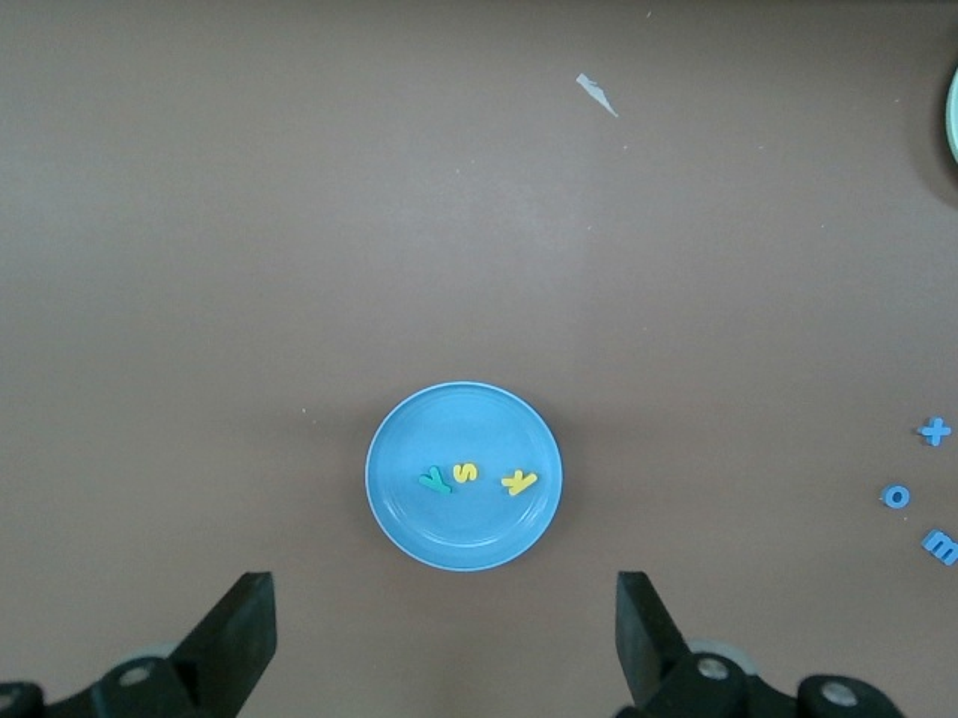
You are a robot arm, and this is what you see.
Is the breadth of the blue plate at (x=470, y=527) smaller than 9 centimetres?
No.

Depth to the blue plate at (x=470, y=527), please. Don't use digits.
Sixty-one centimetres.

